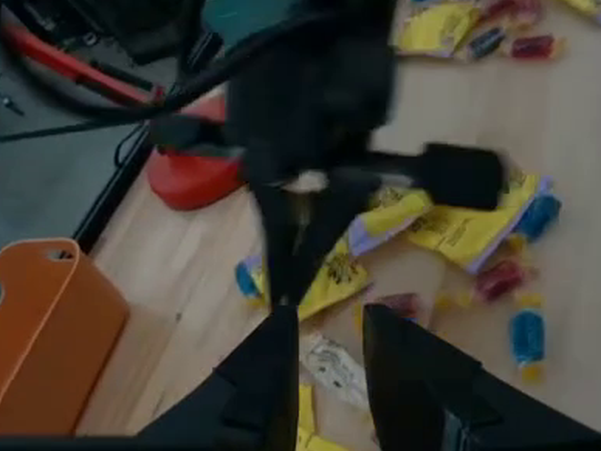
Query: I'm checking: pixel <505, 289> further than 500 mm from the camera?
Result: No.
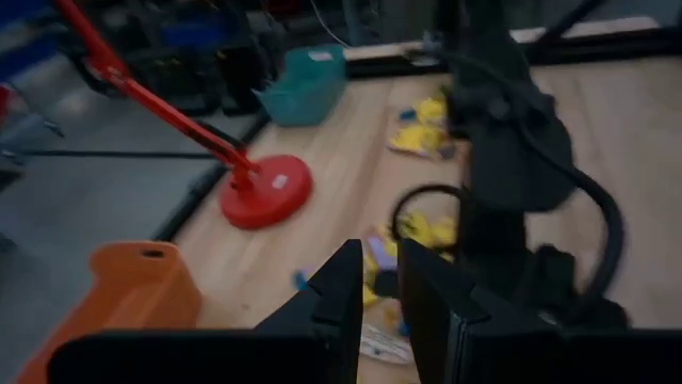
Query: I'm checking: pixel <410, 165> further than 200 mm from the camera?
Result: Yes.
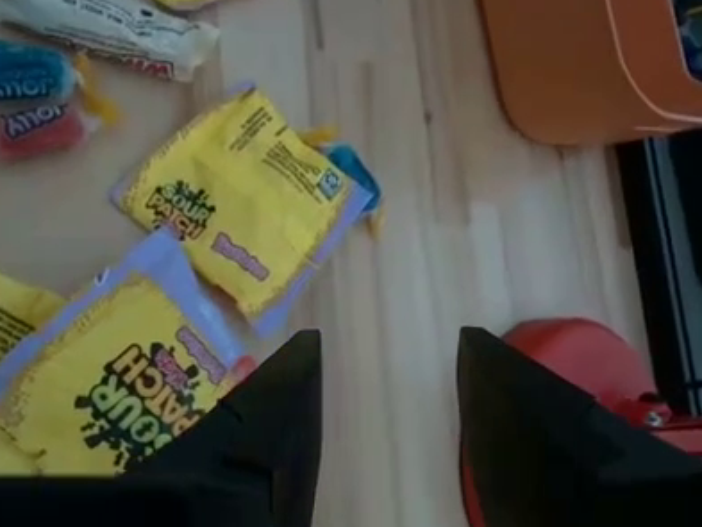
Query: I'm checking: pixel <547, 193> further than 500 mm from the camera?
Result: No.
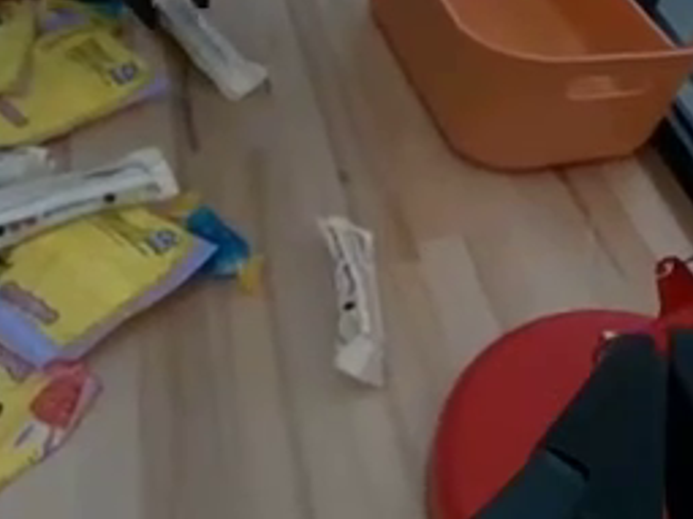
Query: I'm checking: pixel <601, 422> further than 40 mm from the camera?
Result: Yes.
